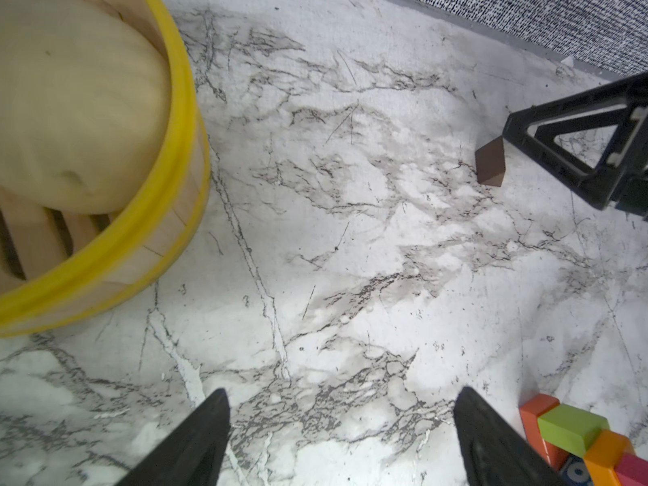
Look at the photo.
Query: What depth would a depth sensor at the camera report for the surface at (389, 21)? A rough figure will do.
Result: Somewhere near 234 millimetres.
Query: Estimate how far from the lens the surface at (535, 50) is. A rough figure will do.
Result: 309 millimetres or so.
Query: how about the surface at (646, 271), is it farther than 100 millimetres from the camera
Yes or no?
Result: yes
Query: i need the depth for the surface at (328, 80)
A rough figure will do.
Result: Around 207 millimetres.
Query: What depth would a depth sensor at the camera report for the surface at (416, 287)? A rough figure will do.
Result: Depth: 199 millimetres.
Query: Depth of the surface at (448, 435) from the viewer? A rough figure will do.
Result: It's about 187 millimetres away.
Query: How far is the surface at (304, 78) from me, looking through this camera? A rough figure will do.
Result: The surface at (304, 78) sits about 201 millimetres away.
